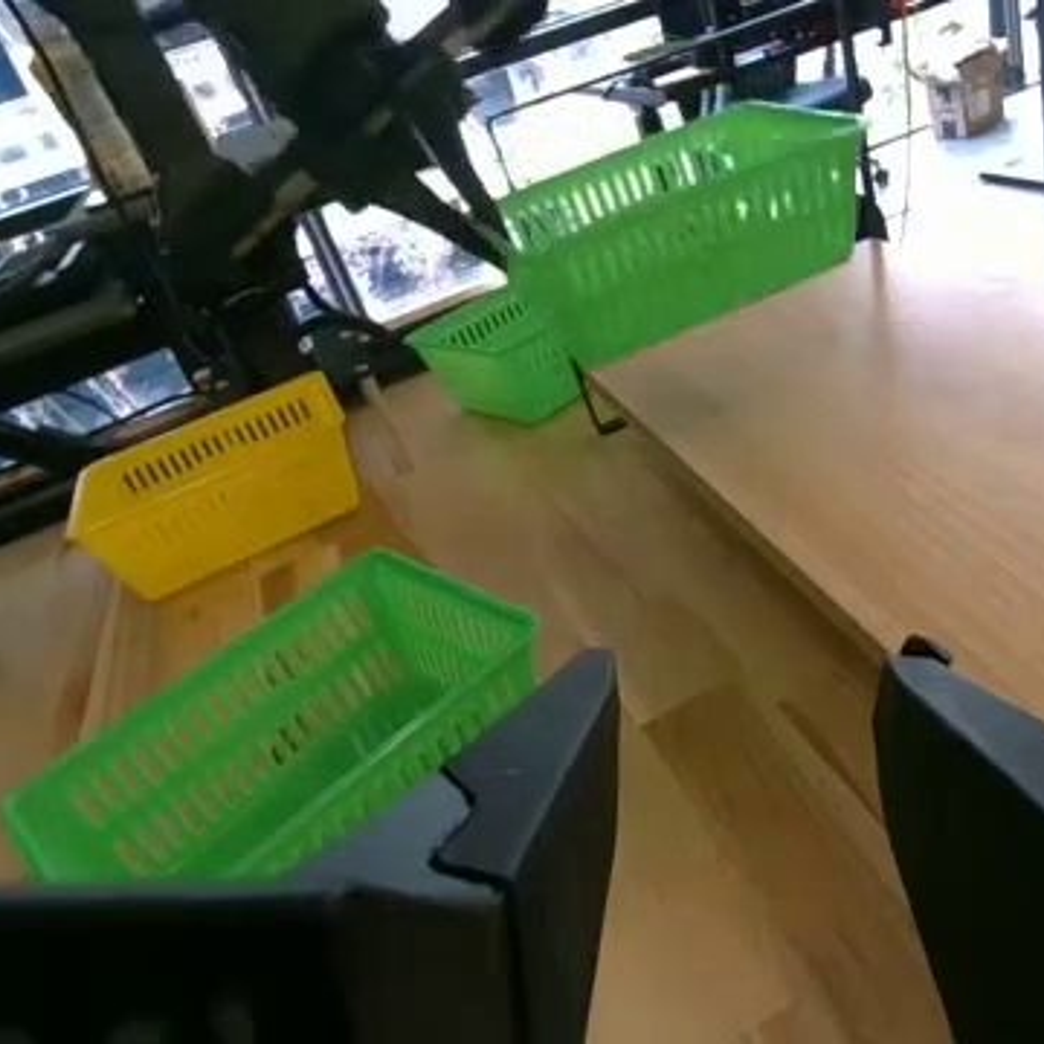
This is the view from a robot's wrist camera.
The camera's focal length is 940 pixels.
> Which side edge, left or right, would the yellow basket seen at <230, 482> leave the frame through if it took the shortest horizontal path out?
left
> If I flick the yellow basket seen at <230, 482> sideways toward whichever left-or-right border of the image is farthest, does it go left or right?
right
